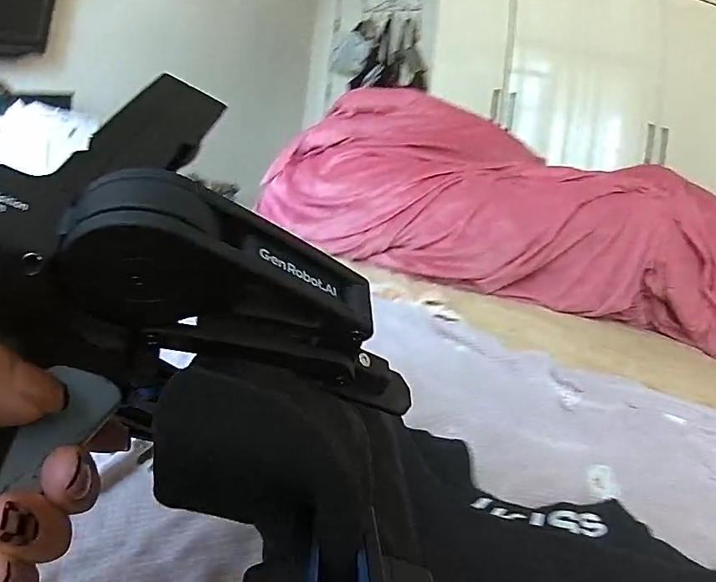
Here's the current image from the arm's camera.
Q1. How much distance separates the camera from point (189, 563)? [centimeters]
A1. 21.4 centimeters

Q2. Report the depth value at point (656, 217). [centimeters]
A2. 101.4 centimeters

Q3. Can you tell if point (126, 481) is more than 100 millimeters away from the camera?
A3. yes

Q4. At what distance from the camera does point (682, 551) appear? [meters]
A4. 0.257 meters

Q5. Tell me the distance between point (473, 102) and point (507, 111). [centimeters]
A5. 18.3 centimeters

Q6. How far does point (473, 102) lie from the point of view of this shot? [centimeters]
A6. 252.7 centimeters

